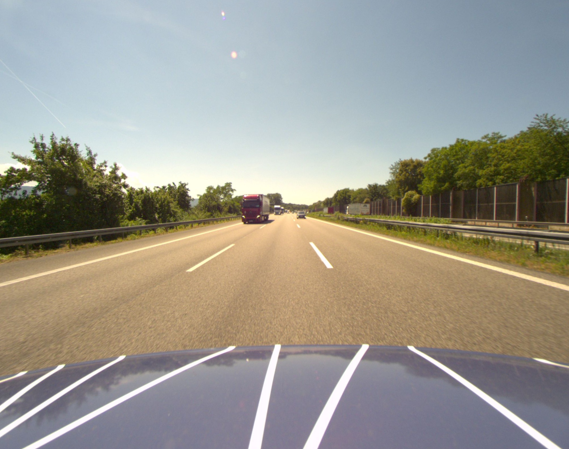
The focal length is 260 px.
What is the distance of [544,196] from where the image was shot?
97.7 feet

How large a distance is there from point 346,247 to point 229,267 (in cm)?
586

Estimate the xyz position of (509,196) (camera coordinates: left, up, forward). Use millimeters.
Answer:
(-27760, 3500, 32762)

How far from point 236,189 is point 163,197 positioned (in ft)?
150

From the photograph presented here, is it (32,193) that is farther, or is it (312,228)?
(312,228)

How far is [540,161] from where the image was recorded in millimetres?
29672

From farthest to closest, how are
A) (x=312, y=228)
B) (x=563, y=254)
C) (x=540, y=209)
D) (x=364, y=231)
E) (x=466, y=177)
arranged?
(x=466, y=177)
(x=540, y=209)
(x=312, y=228)
(x=364, y=231)
(x=563, y=254)

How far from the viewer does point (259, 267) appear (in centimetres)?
770

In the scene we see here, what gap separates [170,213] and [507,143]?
1819 inches

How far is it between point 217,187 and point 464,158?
57.3m

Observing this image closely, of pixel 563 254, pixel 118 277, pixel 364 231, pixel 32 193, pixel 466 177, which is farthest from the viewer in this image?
pixel 466 177

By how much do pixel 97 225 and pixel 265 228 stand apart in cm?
1351

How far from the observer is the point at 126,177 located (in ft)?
65.0

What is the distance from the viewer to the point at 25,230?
12.5 metres

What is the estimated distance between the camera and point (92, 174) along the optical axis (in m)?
15.9

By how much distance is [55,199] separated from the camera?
595 inches

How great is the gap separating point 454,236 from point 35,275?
16036mm

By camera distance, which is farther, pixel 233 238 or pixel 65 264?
pixel 233 238

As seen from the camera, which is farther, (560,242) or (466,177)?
(466,177)

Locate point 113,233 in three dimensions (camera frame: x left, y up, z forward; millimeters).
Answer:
(9831, -499, 14608)

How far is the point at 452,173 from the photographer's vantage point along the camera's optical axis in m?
45.4

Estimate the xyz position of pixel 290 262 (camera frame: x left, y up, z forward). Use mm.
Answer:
(-174, -1221, 8507)

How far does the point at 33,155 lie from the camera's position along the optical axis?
13912 mm
